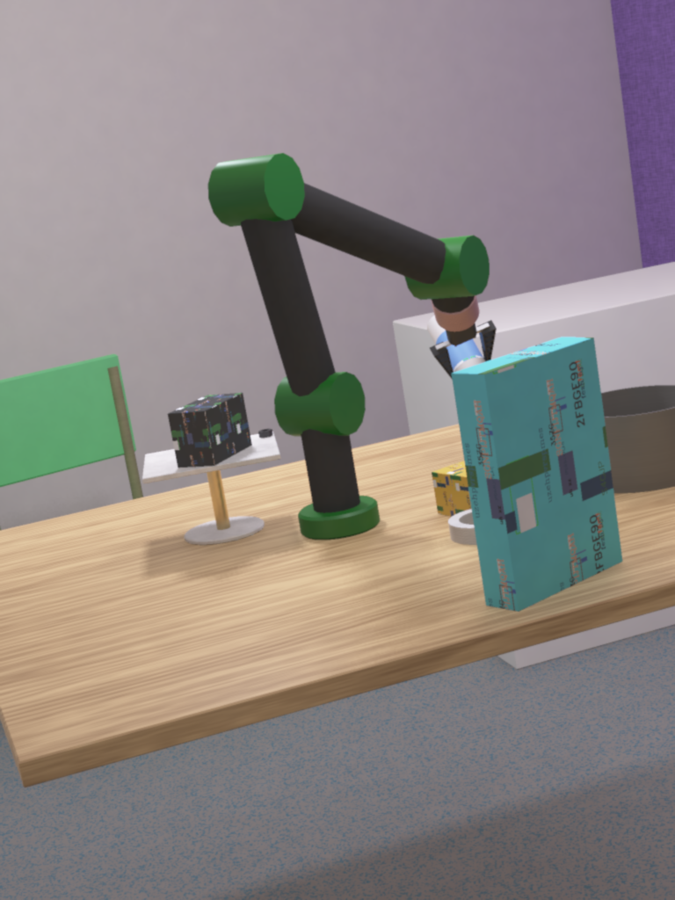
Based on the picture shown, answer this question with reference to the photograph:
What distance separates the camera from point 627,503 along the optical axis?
2193mm

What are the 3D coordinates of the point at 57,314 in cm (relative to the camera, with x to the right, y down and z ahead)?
(-84.3, -40.9, 466.9)

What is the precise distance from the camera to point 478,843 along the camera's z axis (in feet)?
9.465

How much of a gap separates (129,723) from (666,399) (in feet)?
3.543

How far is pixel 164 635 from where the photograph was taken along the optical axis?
1.952 meters

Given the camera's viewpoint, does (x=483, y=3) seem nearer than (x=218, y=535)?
No

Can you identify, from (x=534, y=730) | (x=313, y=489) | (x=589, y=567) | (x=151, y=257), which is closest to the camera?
(x=589, y=567)

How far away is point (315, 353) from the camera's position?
221.0cm

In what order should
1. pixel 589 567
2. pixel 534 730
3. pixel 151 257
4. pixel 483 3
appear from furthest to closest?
pixel 483 3 > pixel 151 257 > pixel 534 730 > pixel 589 567

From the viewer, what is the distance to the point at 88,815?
3291 mm

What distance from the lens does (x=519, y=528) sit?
71.33 inches

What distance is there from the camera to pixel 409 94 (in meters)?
5.153

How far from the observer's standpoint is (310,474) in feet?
7.459

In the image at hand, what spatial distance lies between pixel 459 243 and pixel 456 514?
1.401 ft

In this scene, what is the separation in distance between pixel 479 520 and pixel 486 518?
1.3 cm

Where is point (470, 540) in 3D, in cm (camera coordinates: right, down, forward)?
(18.2, 12.4, 211.7)

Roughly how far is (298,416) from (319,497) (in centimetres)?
12.6

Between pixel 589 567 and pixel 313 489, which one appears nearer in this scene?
pixel 589 567

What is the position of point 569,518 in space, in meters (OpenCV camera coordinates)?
(0.279, 0.083, 1.867)

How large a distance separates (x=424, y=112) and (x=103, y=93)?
1.127 meters

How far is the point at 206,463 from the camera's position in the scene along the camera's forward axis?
2286 millimetres

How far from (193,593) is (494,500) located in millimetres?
505

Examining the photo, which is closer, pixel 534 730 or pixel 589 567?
pixel 589 567
